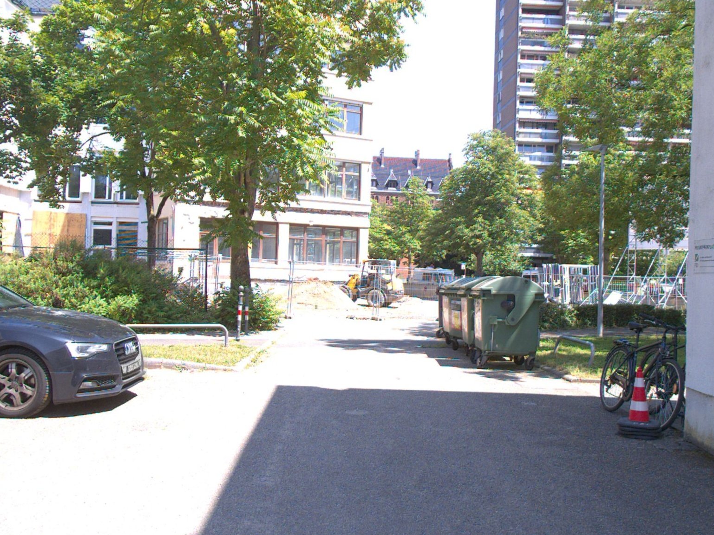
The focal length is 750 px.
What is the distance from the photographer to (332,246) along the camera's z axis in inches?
1959

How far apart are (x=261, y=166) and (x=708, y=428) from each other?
11.7 m

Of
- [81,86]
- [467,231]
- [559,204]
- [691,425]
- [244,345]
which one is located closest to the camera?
[691,425]

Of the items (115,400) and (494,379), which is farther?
(494,379)

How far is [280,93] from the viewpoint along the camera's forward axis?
16.7m

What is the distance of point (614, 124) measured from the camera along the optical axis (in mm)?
20511

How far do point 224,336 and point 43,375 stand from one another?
982cm

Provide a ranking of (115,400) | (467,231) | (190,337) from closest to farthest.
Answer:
1. (115,400)
2. (190,337)
3. (467,231)

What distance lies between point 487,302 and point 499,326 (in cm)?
42

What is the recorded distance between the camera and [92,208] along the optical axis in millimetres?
49475

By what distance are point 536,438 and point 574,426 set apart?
0.86 metres

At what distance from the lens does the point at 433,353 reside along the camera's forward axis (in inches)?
583

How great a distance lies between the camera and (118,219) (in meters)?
49.6

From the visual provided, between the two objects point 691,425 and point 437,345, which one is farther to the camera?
point 437,345

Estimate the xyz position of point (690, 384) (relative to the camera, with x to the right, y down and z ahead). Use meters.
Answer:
(3.08, 1.03, 6.96)

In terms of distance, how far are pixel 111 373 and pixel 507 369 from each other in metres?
6.92

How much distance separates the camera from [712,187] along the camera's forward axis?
6696 millimetres

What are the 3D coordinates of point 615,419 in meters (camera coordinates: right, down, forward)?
(2.72, 1.52, 7.93)

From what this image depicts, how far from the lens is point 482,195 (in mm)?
58933

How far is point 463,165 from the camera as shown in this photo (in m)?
61.5

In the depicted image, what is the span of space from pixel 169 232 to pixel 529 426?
40.0 metres

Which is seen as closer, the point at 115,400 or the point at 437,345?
the point at 115,400

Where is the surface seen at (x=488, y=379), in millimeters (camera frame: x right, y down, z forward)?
(1888, 1524, 10763)
